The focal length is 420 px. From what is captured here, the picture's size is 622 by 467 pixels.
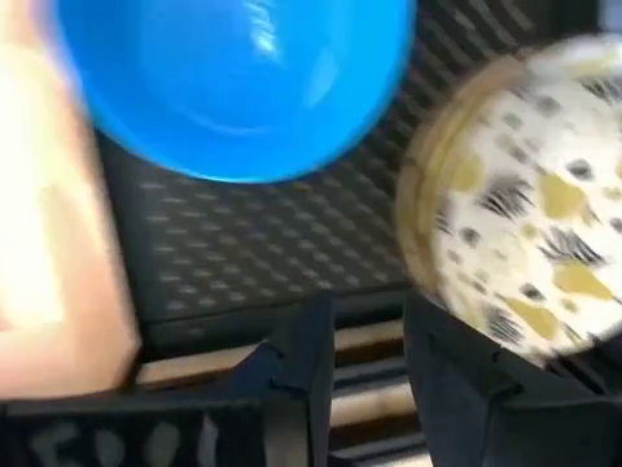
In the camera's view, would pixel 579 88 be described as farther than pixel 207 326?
No

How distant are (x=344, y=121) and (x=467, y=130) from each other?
0.046 meters

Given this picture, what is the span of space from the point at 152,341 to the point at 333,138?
14.9cm

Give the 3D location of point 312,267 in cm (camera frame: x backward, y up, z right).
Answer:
(-22.7, -1.9, 0.1)

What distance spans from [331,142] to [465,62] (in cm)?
10.1

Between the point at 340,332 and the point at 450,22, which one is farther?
the point at 340,332

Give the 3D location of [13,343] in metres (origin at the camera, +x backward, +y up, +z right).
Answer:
(-0.220, -0.056, -0.151)

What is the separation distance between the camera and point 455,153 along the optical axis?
0.147 m

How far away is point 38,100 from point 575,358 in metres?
0.280

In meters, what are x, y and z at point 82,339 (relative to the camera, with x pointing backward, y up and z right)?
(-0.225, -0.055, -0.119)

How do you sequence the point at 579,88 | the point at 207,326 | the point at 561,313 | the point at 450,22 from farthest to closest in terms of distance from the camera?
1. the point at 207,326
2. the point at 450,22
3. the point at 561,313
4. the point at 579,88

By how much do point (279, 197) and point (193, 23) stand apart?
0.085 m

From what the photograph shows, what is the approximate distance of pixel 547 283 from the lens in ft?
0.561

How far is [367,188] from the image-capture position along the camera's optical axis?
219mm

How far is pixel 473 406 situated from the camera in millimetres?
64

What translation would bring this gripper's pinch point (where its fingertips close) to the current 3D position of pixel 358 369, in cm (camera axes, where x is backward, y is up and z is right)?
(-12.1, -5.5, 1.0)

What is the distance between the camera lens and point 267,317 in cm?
23.1

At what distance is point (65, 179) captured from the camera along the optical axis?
0.201 metres

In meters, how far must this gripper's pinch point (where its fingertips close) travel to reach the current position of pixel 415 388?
0.023

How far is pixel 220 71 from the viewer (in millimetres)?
188

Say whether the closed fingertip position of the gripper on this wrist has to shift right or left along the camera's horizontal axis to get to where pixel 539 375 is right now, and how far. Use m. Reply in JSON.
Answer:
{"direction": "right", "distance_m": 0.019}

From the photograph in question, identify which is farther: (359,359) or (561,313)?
(359,359)

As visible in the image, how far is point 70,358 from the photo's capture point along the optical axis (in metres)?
0.227

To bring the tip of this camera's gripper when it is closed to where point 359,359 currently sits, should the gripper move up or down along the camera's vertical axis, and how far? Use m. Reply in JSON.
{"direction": "down", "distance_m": 0.050}

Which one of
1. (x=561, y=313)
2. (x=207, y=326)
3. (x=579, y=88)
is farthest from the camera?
(x=207, y=326)

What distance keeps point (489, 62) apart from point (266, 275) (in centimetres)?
15.9

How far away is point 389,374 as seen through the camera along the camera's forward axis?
9.12 inches
